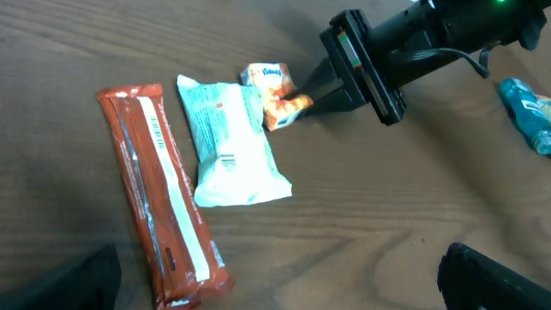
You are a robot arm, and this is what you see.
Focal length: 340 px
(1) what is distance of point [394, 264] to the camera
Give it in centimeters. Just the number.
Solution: 31.6
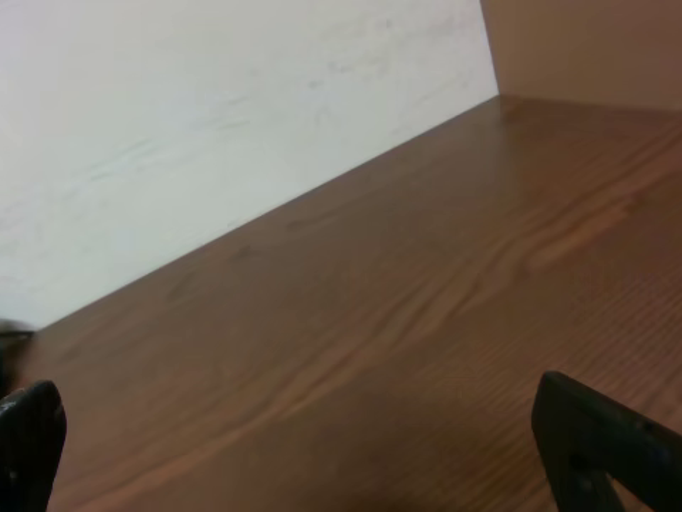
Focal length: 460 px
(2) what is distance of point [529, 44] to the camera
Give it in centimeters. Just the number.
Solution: 59.5
